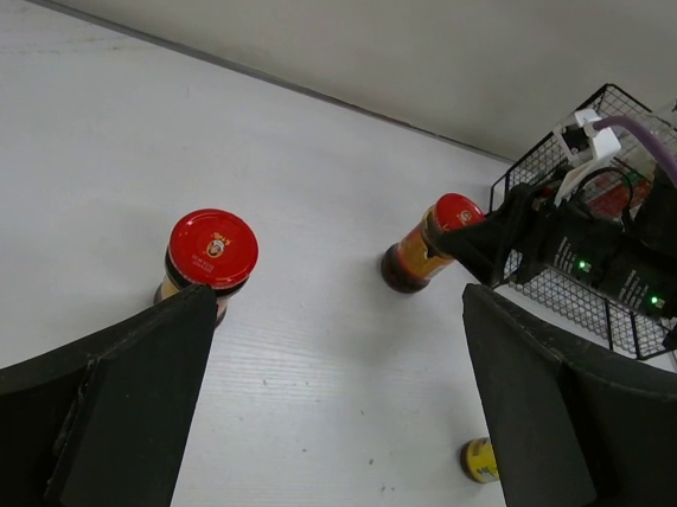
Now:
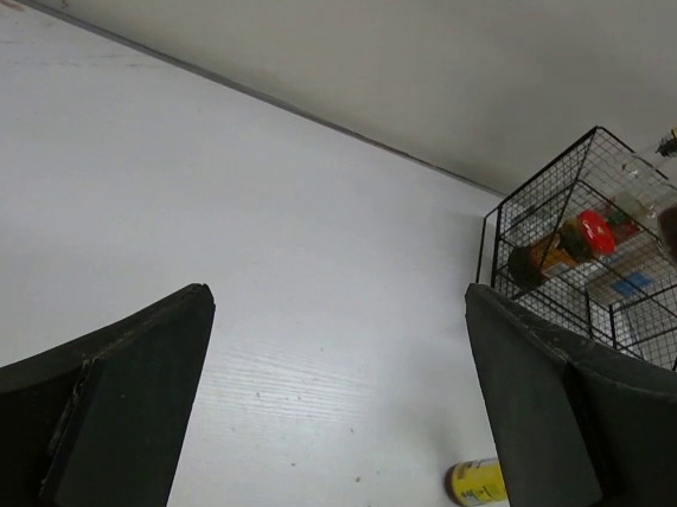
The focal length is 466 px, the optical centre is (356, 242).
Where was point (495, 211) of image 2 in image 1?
[502, 179]
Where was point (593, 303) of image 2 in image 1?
hidden
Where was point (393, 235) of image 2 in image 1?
[396, 210]
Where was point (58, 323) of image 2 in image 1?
[55, 322]
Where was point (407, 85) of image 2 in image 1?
[404, 52]
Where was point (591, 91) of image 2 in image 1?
[600, 46]
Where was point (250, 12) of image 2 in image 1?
out of view
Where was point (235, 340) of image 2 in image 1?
[238, 328]
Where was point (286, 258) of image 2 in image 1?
[286, 241]
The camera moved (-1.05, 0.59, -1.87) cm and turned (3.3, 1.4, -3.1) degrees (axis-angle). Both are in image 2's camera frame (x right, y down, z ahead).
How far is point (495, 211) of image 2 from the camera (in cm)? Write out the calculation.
Match in image 1: (502, 179)
Lens distortion: small
With the camera's turn undone = (502, 179) rotated by (-3.3, -1.4, 3.1) degrees = (491, 214)
Shift in x = 491 - 495 = -4 px, too small to triangulate
Depth by eye ≈ 82.0 cm
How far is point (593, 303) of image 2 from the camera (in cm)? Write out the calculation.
Match in image 1: hidden, so can't triangulate
Depth by eye ≈ 81.8 cm
